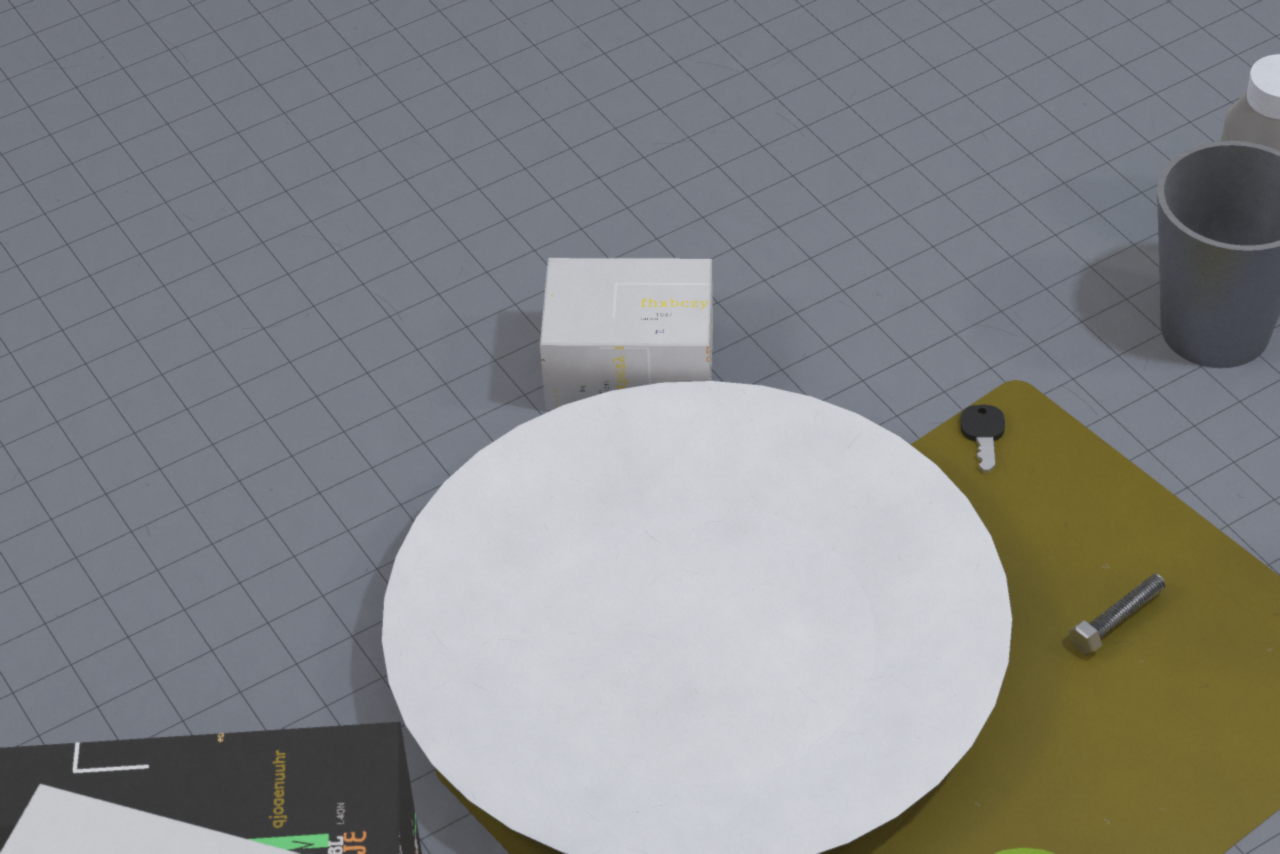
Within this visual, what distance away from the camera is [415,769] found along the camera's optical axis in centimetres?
109.1

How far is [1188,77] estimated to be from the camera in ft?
4.479

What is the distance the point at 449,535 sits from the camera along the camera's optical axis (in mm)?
1151

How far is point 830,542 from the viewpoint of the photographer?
1.159 metres

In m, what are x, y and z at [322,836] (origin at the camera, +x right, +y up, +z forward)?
(-0.112, -0.144, 0.952)

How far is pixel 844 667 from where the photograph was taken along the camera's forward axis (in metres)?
1.114

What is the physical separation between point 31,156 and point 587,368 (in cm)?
33.7

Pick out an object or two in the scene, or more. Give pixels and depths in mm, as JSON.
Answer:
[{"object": "cup", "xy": [1212, 277], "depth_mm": 1178}, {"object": "box", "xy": [624, 325], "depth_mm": 1197}]

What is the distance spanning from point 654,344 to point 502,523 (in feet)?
0.345

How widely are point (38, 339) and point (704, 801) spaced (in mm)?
411

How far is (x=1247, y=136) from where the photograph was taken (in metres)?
1.229

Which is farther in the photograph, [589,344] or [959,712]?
[589,344]

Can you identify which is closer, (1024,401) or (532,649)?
(532,649)

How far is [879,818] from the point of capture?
104.0 cm

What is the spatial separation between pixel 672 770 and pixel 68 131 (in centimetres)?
50.3

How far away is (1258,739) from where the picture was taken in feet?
3.567

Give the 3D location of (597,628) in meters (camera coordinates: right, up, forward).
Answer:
(-0.018, -0.084, 1.132)
